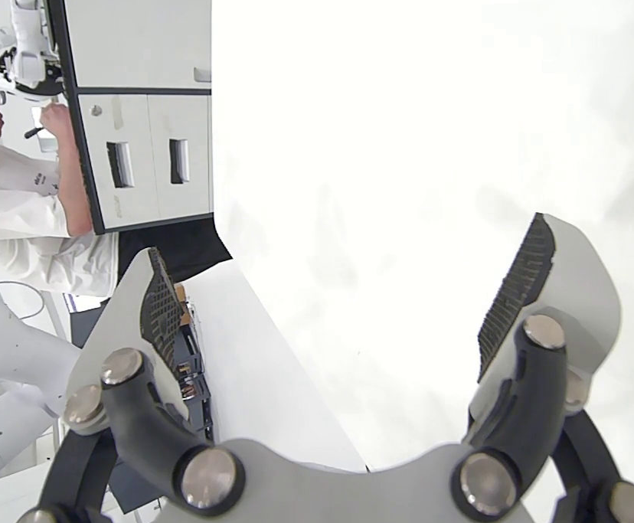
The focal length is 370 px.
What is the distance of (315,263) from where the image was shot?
0.42 meters

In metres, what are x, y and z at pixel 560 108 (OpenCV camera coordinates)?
(0.120, -0.076, 0.162)

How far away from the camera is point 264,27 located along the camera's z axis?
41.1 centimetres

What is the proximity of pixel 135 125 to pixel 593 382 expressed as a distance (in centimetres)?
95.5

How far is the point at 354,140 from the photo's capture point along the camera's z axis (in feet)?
1.03

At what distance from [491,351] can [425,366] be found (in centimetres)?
22.8

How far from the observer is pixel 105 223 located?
0.98 meters

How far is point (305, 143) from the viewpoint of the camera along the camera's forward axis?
1.274ft

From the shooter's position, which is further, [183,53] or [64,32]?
[183,53]

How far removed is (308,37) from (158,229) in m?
1.01

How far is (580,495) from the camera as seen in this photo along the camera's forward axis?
0.224ft

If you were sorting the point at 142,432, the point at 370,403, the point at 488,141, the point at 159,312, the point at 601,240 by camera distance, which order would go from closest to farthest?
the point at 142,432
the point at 159,312
the point at 601,240
the point at 488,141
the point at 370,403

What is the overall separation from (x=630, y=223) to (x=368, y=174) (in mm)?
199

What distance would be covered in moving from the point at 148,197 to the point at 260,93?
25.37 inches

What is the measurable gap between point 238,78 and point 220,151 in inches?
6.13

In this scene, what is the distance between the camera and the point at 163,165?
94.1 centimetres

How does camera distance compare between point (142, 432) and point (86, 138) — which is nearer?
point (142, 432)

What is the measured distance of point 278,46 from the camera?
39.3 cm

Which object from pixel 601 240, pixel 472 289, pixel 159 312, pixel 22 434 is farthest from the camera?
pixel 22 434

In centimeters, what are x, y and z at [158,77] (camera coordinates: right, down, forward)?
(-35.6, -40.7, 80.7)

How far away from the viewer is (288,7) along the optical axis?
1.171 ft

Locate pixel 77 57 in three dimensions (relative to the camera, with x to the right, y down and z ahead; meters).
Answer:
(-0.479, -0.404, 0.720)

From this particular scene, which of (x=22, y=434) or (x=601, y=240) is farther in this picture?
(x=22, y=434)
